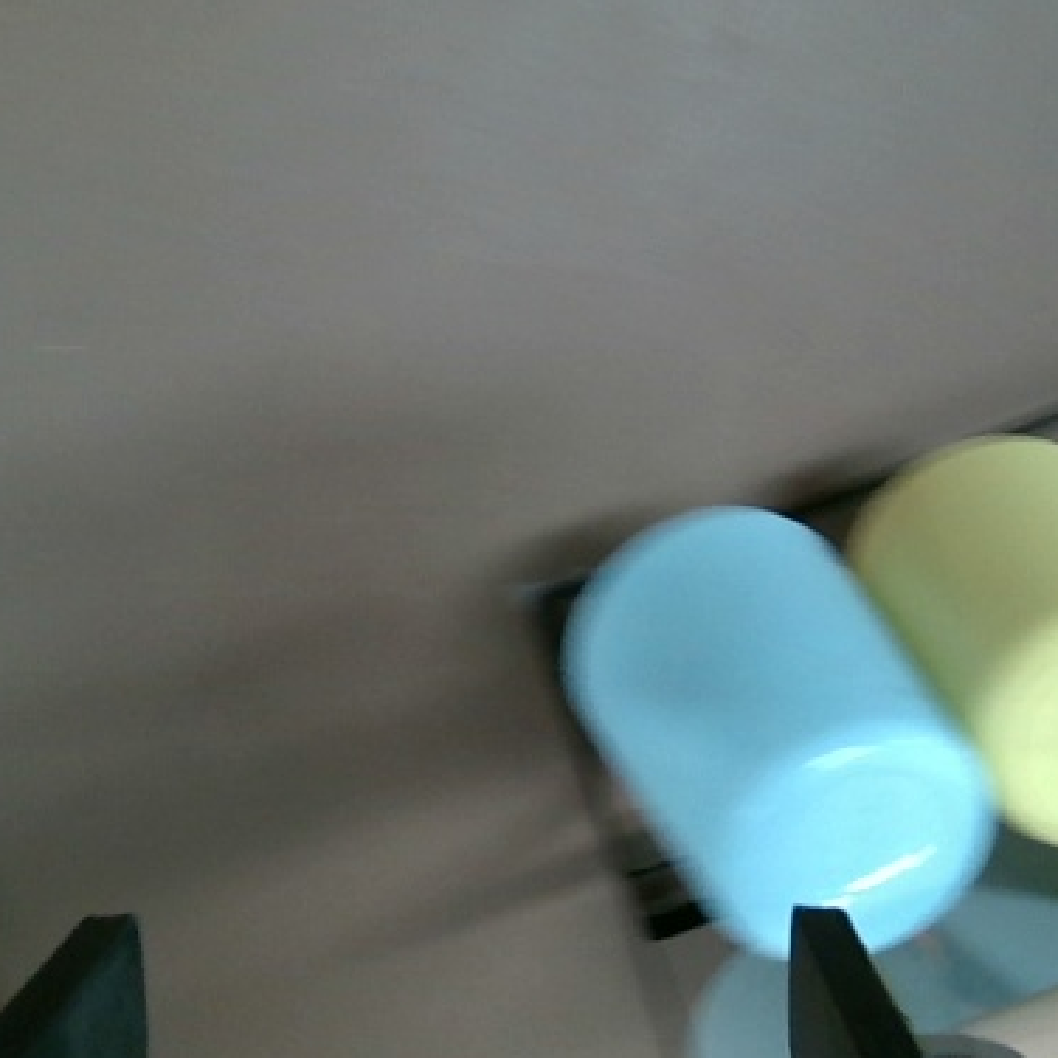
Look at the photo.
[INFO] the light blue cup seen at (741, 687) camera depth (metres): 0.227
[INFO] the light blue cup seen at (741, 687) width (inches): 2.6
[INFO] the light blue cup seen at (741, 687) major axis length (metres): 0.114
